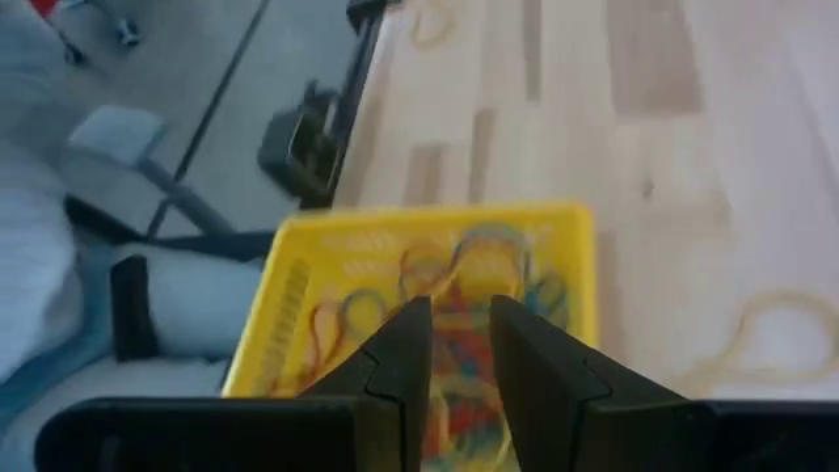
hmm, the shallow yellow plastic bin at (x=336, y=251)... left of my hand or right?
left
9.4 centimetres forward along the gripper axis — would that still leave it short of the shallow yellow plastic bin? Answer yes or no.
yes
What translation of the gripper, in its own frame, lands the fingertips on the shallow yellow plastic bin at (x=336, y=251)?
left by 5.7 centimetres; down by 3.2 centimetres; forward by 11.9 centimetres
